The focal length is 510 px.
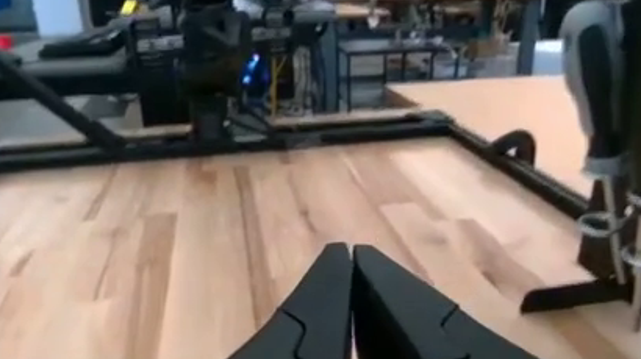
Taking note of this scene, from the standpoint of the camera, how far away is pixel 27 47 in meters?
1.123

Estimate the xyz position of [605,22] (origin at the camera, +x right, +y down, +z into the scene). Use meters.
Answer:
(0.153, -0.084, 0.275)

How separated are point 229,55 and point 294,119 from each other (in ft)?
1.176

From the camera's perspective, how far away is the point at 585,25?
27.9cm

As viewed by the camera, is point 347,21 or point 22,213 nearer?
point 22,213

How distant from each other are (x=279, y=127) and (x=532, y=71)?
2674mm

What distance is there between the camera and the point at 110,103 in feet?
3.335

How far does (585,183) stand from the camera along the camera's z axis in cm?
62.8

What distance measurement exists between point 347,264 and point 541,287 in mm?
338

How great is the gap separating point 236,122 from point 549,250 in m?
0.468

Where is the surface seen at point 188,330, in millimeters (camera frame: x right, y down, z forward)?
(-97, 111, 367)

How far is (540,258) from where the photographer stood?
0.456 meters

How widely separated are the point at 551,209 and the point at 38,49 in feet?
3.564

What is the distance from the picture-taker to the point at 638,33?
263 mm

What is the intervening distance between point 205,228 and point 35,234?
0.176m

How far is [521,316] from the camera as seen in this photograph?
1.241 feet

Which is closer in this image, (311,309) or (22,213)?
(311,309)

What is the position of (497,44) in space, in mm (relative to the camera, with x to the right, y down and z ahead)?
(1102, -843, 3181)

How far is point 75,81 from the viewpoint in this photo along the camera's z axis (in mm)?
970

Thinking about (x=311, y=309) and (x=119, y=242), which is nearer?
(x=311, y=309)

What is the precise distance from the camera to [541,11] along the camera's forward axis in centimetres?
291.9

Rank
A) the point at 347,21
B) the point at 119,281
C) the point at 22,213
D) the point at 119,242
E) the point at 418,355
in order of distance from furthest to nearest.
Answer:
the point at 347,21, the point at 22,213, the point at 119,242, the point at 119,281, the point at 418,355

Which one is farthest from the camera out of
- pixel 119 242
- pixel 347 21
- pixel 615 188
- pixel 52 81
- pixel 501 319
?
pixel 347 21
